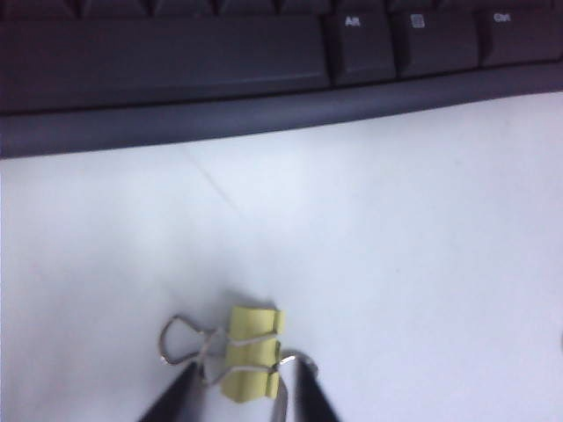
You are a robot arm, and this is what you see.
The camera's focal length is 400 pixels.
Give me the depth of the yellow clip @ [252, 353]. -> 4.6 inches
